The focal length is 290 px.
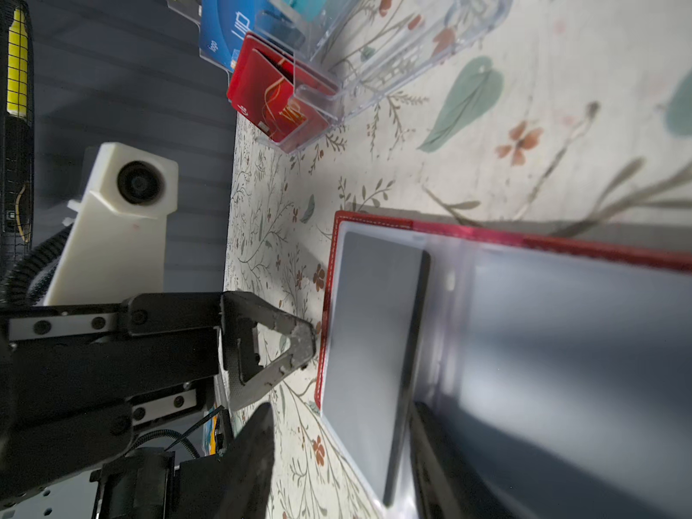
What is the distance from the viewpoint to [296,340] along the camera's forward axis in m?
0.144

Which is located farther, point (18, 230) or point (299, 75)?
point (18, 230)

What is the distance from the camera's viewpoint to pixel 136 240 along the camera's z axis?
0.158m

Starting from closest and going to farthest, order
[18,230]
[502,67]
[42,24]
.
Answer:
[502,67], [18,230], [42,24]

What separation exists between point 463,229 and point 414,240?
0.019 metres

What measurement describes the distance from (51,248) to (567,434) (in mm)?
229

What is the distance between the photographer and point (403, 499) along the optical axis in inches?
4.09

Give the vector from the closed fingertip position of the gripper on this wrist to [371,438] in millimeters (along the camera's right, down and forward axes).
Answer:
(12, 18, 22)

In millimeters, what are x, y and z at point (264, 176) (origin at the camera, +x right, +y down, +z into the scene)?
(-95, -90, 334)

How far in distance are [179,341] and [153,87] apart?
1.838ft

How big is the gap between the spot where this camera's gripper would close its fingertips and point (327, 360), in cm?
6.0

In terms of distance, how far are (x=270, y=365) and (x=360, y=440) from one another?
0.057 m

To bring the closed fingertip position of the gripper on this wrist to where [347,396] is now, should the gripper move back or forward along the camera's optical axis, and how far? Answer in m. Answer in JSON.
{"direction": "forward", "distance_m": 0.038}

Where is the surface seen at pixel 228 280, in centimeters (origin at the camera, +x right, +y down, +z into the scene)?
(-22.3, 3.7, 54.9)

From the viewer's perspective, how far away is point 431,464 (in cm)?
7.8

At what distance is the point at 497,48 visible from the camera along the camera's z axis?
8.4 cm

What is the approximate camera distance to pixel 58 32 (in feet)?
1.496

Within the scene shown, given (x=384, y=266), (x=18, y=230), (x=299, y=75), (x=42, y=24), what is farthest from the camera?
(x=42, y=24)

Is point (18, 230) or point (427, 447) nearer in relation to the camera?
point (427, 447)

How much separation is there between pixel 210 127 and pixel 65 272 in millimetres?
529

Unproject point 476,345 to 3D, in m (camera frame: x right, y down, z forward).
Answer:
(0.036, 0.022, 0.081)

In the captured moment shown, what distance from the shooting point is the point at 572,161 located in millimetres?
67

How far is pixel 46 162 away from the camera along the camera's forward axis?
1.564ft

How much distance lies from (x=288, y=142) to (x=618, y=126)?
20.0 centimetres

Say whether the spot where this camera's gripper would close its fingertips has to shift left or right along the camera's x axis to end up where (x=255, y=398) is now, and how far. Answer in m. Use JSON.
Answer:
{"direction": "left", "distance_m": 0.049}

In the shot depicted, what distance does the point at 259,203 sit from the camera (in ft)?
1.148

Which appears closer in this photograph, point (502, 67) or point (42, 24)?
point (502, 67)
